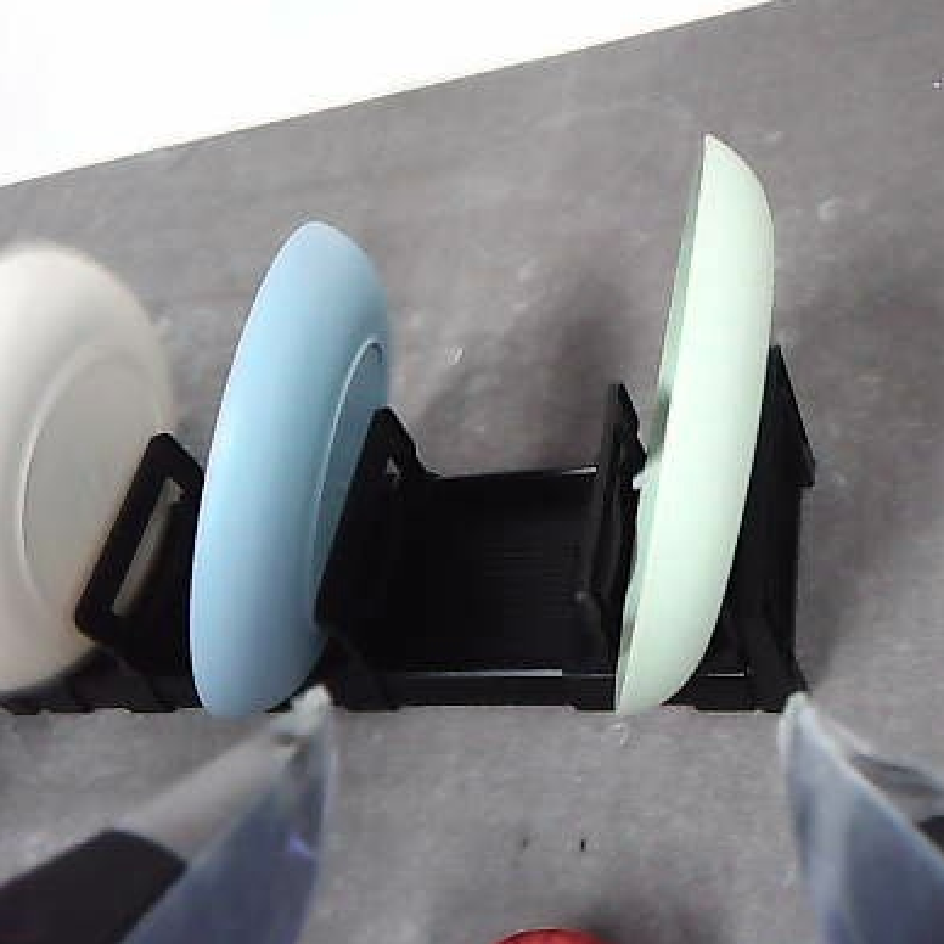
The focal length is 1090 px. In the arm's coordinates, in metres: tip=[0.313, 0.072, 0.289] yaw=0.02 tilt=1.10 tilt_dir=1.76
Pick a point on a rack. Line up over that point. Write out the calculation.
Rack: at (482, 580)
Where the gripper would land: below the picture
Gap right in the picture ≈ -0.119 m
Gap up in the picture ≈ 0.234 m
Picture right, in the arm's axes = (cos(yaw), sin(yaw)) = (cos(0.02), sin(0.02)) = (1.000, 0.020)
Picture up, in the arm's axes = (-sin(yaw), cos(yaw)) = (-0.020, 1.000)
Move = gap right × picture right + gap up × picture up = -0.119 × (1.000, 0.020) + 0.234 × (-0.020, 1.000) = (-0.124, 0.232) m
New position = tip + move = (0.313, 0.072) + (-0.124, 0.232) = (0.189, 0.304) m
Distance to move = √((-0.124)² + 0.232²) = 0.263 m
Lined up already (within 0.02 m)? 0.263 ≥ 0.02, so no
